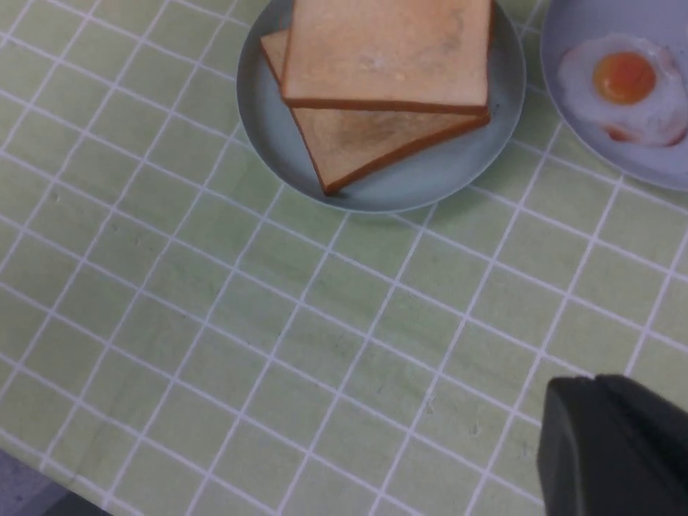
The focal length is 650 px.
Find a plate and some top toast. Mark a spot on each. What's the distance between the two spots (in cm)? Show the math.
Plate: pixel (432, 174), depth: about 41.9 cm
Top toast: pixel (384, 54), depth: about 39.7 cm
Difference across the image: about 7.7 cm
Depth difference = 41.9 - 39.7 = 2.2 cm
Straight-line distance = sqrt(difference across the image^2 + depth difference^2) = sqrt(7.7^2 + 2.2^2) = 8.0 cm
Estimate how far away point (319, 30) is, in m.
0.405
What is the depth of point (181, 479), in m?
0.393
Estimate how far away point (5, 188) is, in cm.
45.0
